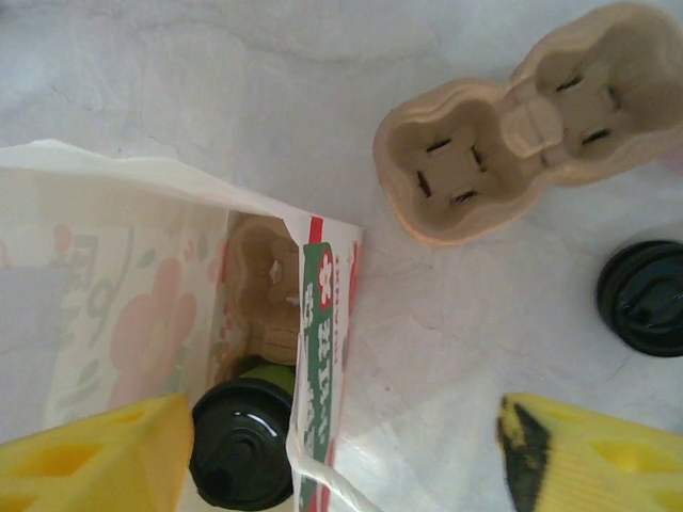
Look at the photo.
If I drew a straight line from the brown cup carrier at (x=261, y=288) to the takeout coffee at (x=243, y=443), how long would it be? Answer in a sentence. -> In the real scene, the brown cup carrier at (x=261, y=288) and the takeout coffee at (x=243, y=443) are separated by 136 mm, point to point.
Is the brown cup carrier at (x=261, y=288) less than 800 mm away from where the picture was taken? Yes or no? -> yes
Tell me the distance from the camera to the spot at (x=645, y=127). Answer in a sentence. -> The spot at (x=645, y=127) is at a depth of 290 mm.
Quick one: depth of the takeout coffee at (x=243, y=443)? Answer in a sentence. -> The depth of the takeout coffee at (x=243, y=443) is 268 mm.
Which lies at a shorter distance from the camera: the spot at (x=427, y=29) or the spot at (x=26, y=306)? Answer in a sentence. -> Of the spot at (x=427, y=29) and the spot at (x=26, y=306), the one in front from the camera's view is the spot at (x=26, y=306).
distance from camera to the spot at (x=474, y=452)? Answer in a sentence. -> The z-distance from the camera to the spot at (x=474, y=452) is 377 mm.
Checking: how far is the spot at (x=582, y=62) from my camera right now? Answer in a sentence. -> From where the picture was taken, the spot at (x=582, y=62) is about 301 mm away.
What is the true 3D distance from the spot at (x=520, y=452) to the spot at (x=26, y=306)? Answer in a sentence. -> A string stretched from the spot at (x=520, y=452) to the spot at (x=26, y=306) would measure 194 mm.
